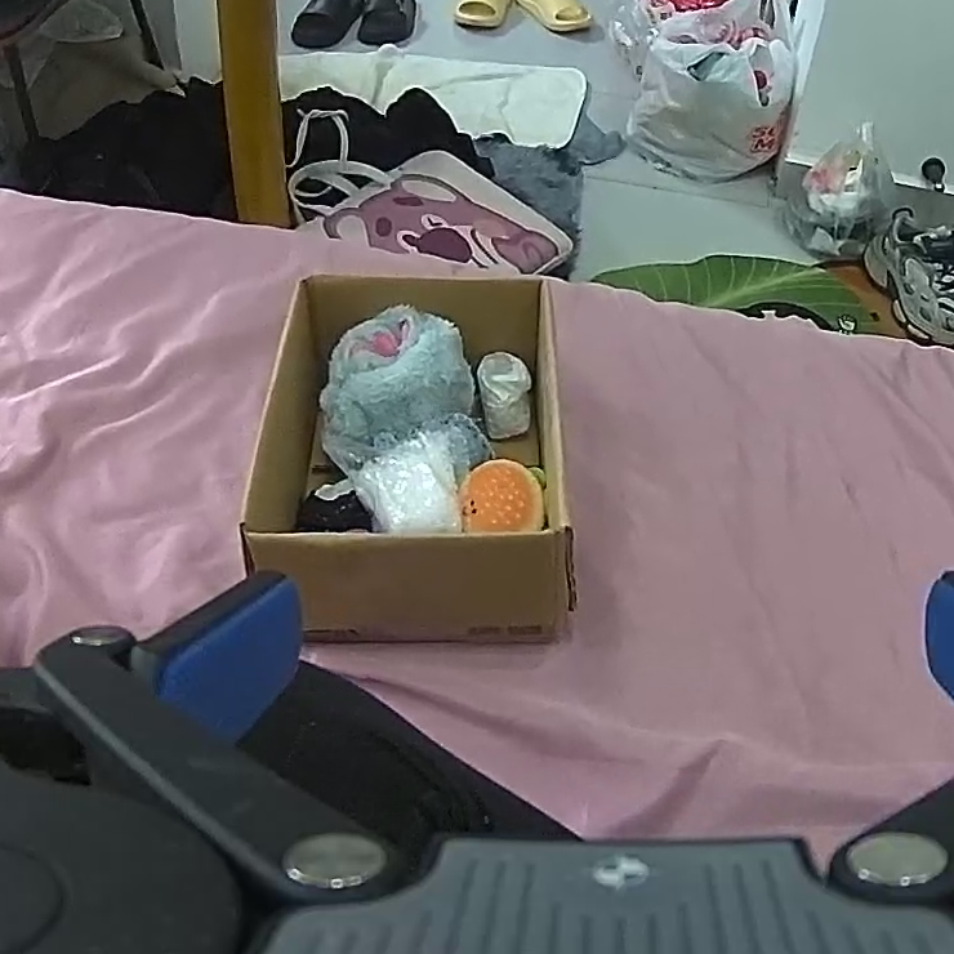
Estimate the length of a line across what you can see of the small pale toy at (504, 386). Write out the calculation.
Real size: about 5.2 cm
Endpoints: (498, 351), (514, 438)
Apparent size = sqrt((514 - 498)^2 + (438 - 351)^2) = 88 px
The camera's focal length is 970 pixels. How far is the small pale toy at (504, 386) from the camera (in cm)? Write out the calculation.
Distance = focal length * real size / apparent size = 970 * 5.2 / 88 = 57.3 cm
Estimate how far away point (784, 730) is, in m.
0.453
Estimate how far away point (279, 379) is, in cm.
48.4
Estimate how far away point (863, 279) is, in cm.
147.9
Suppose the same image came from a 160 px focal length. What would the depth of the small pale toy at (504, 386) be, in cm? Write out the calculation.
Distance = focal length * real size / apparent size = 160 * 5.2 / 88 = 9.5 cm
